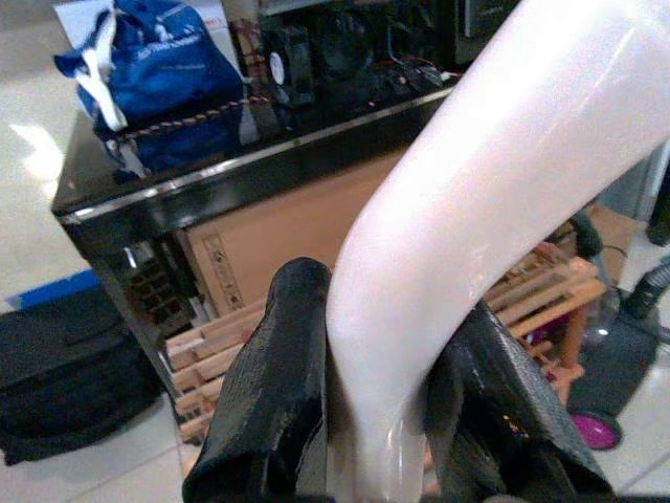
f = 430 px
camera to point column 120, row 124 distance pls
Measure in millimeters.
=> Around 775 mm.
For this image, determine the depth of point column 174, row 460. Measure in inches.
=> Its depth is about 37.9 in.
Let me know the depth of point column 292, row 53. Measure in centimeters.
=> I'd say 65.3 cm.
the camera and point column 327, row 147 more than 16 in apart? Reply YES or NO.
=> YES.
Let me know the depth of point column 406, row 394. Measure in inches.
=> Somewhere near 2.7 in.
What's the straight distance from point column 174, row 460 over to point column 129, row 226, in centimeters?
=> My estimate is 66.3 cm.
